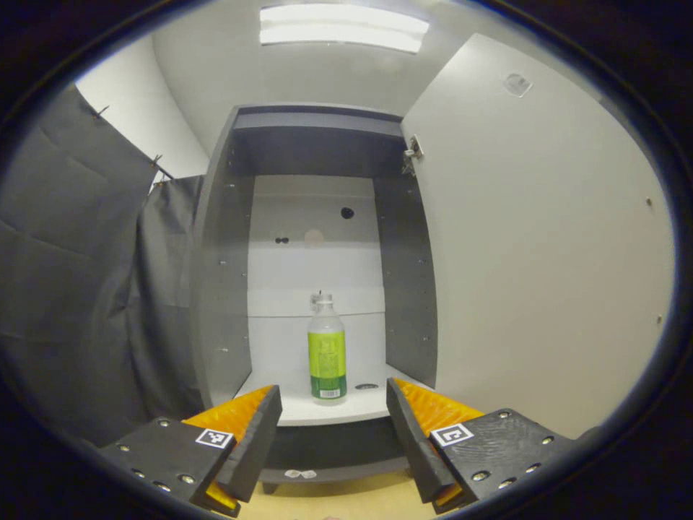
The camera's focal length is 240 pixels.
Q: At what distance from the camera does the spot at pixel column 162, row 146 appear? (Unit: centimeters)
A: Around 134.0 centimeters
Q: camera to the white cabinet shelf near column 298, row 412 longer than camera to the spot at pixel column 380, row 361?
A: No
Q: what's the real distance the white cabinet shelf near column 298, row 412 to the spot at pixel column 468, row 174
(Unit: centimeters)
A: Around 50.1 centimeters
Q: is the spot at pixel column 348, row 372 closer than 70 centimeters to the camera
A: Yes
